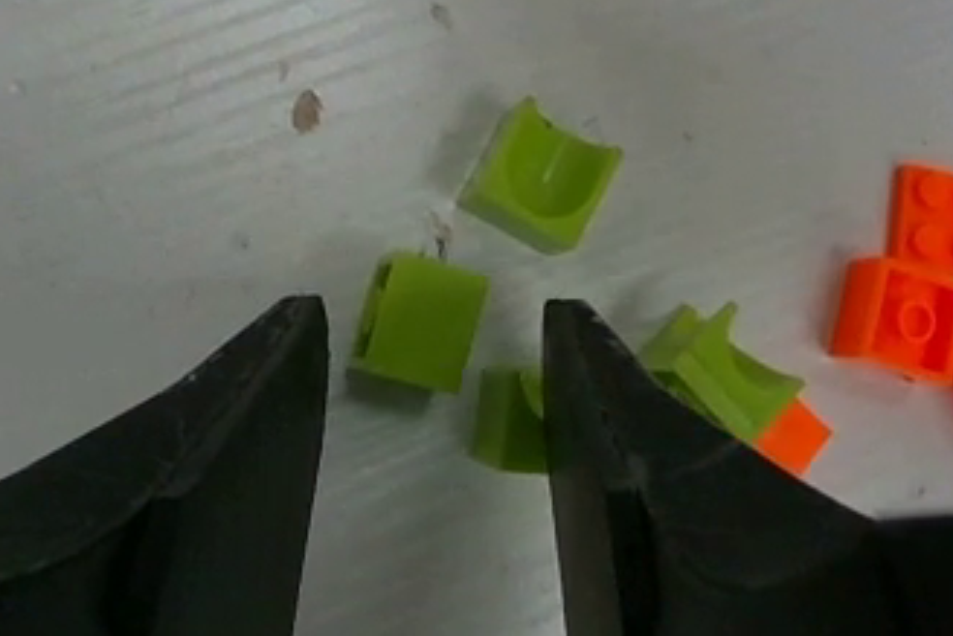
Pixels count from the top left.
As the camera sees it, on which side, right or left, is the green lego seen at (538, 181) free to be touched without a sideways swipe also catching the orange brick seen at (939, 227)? left
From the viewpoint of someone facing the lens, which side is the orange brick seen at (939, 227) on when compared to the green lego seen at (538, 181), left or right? left
